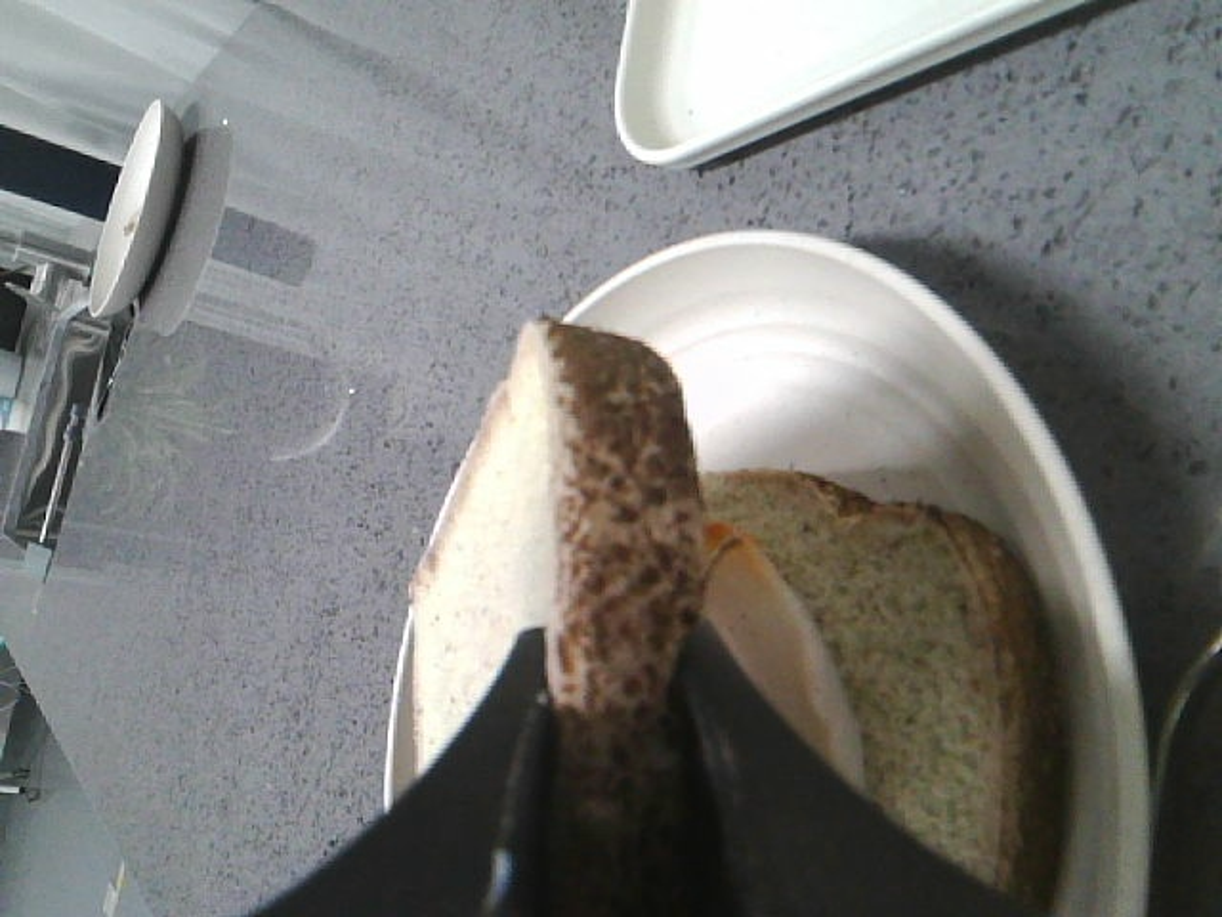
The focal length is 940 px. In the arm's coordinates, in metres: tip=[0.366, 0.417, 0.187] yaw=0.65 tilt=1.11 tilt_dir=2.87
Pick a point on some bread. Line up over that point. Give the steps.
Bread: pixel (919, 597)
Where the gripper would land: (872, 724)
Offset right in the picture ≈ 0.013 m
Offset up in the picture ≈ 0.017 m
Picture right, in the arm's axes = (cos(yaw), sin(yaw)) = (cos(0.65), sin(0.65)) = (0.796, 0.605)
Picture up, in the arm's axes = (-sin(yaw), cos(yaw)) = (-0.605, 0.796)
Move = offset right × picture right + offset up × picture up = 0.013 × (0.796, 0.605) + 0.017 × (-0.605, 0.796) = (0.000, 0.021) m
Target = tip + move = (0.366, 0.417) + (0.000, 0.021) = (0.366, 0.438) m
Distance to move = √(0.000² + 0.021²) = 0.021 m
Already lined up (within 0.02 m)? 0.021 ≥ 0.02, so no
